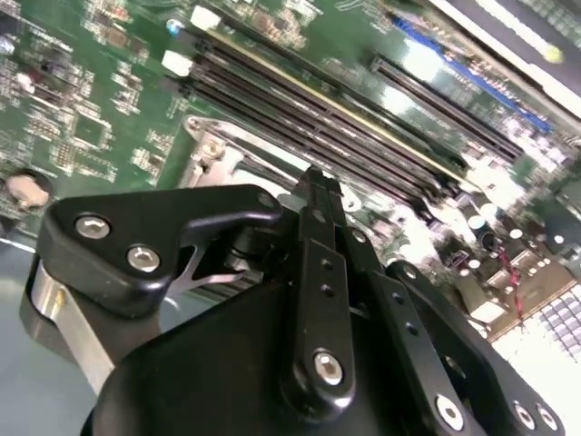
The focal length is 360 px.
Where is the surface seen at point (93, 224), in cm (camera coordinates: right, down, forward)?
(-4.0, 0.2, 7.2)

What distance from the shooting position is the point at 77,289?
0.070 meters

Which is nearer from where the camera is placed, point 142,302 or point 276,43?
point 142,302

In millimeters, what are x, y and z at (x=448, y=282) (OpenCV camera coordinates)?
(106, 44, 239)

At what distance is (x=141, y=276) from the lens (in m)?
0.067

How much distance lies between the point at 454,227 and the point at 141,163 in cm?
18.2

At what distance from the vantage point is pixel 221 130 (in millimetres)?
177

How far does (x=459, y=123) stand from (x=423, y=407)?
0.139m

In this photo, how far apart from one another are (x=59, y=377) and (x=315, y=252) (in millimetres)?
250

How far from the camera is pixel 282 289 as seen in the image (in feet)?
0.282

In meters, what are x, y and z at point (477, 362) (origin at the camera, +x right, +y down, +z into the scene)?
(0.046, 0.036, 0.088)

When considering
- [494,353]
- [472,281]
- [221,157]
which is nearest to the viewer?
[494,353]

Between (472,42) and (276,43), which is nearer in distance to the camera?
(472,42)

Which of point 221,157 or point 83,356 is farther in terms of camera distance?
point 221,157

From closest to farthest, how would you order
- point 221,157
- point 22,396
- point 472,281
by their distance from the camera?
1. point 221,157
2. point 472,281
3. point 22,396

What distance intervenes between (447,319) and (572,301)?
0.459ft

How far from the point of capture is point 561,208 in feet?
0.651

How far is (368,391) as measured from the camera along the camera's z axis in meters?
0.070

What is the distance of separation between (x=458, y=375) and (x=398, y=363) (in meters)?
0.029

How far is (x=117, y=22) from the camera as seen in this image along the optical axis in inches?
6.00

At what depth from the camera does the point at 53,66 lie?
6.25 inches

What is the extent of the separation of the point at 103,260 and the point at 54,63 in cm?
14.0

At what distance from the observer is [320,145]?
0.183 meters
